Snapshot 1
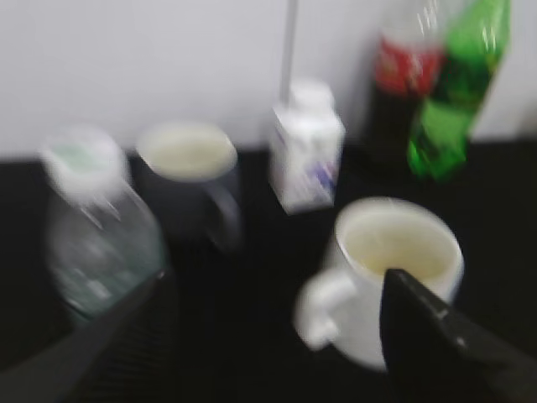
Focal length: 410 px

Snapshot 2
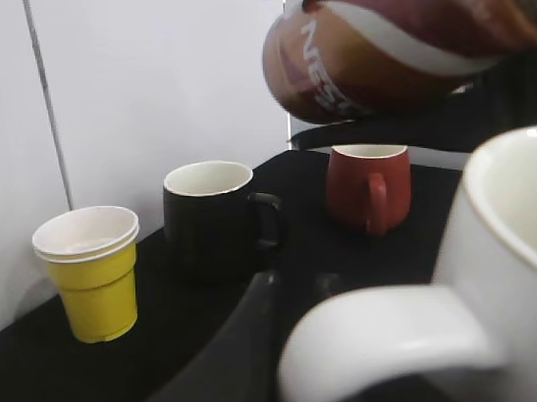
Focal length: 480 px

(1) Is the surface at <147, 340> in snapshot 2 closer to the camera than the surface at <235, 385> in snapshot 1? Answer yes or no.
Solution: no
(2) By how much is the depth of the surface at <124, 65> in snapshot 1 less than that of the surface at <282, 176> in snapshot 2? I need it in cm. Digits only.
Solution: 22.7
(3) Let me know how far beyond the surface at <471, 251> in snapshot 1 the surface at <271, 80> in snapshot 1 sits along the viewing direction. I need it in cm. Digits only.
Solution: 7.9
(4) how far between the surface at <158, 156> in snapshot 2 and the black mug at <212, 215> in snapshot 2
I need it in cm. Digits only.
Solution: 13.9
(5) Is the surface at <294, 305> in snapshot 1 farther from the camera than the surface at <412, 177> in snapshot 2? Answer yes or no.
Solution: no
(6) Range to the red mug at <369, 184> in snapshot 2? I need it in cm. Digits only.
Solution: 47.9
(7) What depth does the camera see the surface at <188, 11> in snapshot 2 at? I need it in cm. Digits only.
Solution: 52.2
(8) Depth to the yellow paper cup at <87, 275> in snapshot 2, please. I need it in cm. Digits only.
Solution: 34.8
